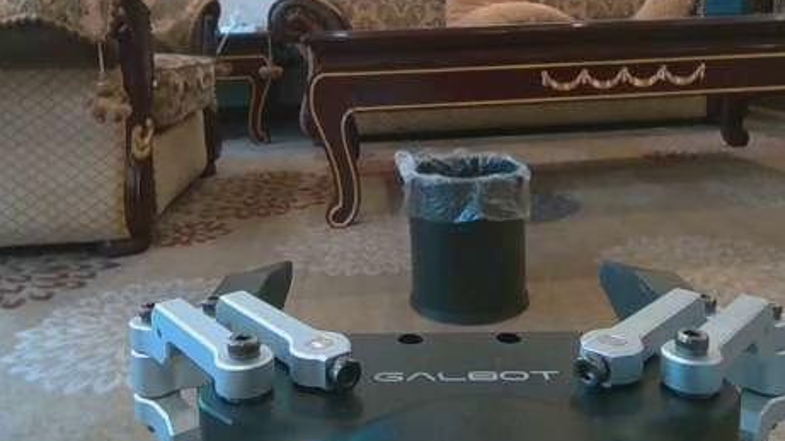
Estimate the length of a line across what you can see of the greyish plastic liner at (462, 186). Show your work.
Real size ~ 21.9 cm
Edge pixels: (406, 186), (528, 186)
Apparent size = 528 - 406 = 122 px
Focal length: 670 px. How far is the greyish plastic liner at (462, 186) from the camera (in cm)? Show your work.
Distance = focal length * real size / apparent size = 670 * 21.9 / 122 = 120.3 cm
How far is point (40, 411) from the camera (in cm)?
96.1
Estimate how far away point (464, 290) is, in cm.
119.1
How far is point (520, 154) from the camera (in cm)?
261.5
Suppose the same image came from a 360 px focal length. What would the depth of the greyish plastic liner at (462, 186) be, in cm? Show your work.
Distance = focal length * real size / apparent size = 360 * 21.9 / 122 = 64.6 cm
